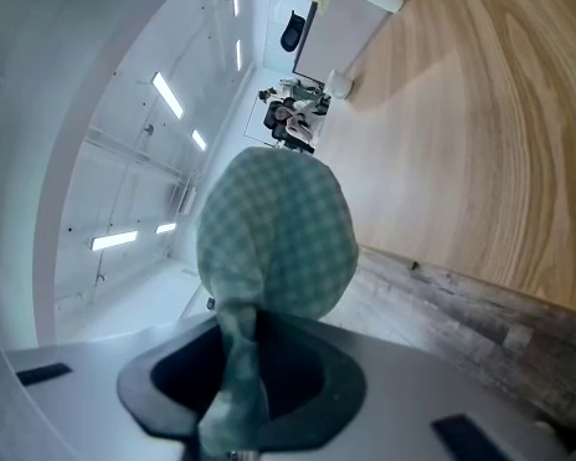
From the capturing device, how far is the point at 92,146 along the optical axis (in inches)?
61.78

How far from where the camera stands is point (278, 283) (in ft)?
0.370

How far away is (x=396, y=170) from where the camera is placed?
29.2 cm

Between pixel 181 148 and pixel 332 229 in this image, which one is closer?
pixel 332 229

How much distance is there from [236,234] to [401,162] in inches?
12.01

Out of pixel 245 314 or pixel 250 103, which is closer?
pixel 245 314

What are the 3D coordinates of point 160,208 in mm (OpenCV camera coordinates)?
(-3460, -595, 4343)

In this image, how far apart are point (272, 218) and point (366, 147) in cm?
39.6

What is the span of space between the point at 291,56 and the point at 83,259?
698.4 cm

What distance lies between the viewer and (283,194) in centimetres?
11.9

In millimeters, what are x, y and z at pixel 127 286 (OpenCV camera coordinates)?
(-3531, 1353, 3175)

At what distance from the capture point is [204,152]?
4792mm

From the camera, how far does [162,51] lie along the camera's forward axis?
2020mm

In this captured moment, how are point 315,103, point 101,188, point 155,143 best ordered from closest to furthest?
point 315,103 → point 101,188 → point 155,143

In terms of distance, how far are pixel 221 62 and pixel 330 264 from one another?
6.265 metres

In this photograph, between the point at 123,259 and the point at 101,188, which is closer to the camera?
the point at 101,188

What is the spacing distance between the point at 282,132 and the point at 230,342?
225.2 centimetres

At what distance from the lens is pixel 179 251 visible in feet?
16.908

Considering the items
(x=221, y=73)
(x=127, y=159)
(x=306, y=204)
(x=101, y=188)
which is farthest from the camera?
(x=221, y=73)

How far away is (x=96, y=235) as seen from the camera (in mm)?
2228

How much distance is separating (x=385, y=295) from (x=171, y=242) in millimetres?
5765

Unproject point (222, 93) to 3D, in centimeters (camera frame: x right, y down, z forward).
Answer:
(-179.1, -413.7, 458.3)

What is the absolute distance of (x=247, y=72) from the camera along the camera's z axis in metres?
4.601
